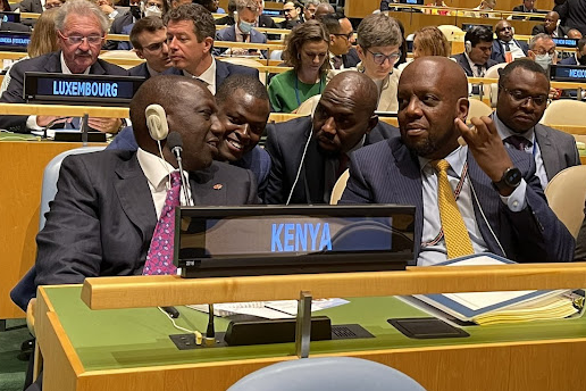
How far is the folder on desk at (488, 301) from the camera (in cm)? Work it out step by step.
Endpoints: (412, 296), (585, 296)
Actual size: about 32.0 cm
Apparent size = 585 - 412 = 173 px
Focal length: about 1000 px
Depth = focal length * actual size / apparent size = 1000 * 32.0 / 173 = 185.0 cm
